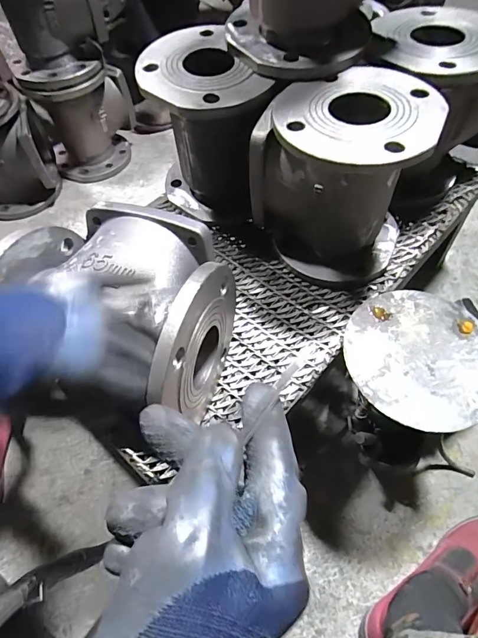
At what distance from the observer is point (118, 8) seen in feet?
3.223

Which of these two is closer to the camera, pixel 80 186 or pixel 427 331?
pixel 427 331

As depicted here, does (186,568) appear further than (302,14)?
No

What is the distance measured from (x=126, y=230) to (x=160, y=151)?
2.422ft

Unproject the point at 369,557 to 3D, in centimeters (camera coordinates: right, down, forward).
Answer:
(17.9, 32.8, 53.1)

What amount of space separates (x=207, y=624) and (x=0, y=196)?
1054 mm

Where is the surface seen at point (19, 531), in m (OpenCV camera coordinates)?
(-0.325, 0.314, 0.569)

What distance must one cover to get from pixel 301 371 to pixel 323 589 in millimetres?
306

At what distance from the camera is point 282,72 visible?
442mm

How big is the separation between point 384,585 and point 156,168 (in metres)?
0.976

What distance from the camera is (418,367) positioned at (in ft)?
1.359

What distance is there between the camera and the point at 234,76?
18.16 inches

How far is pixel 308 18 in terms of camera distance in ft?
1.436

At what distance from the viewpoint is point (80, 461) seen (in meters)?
0.619

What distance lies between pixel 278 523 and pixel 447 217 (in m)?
0.557

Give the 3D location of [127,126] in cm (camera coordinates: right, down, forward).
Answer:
(-29.6, -50.9, 102.1)

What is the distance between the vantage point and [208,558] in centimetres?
13.6

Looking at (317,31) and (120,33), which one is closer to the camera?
(317,31)

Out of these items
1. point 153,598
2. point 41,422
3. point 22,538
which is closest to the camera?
point 153,598

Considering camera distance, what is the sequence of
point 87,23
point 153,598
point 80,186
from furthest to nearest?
point 80,186 > point 87,23 > point 153,598

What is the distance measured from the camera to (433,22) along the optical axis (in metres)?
0.481

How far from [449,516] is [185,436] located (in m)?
0.526

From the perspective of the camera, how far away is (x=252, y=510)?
16.9 cm
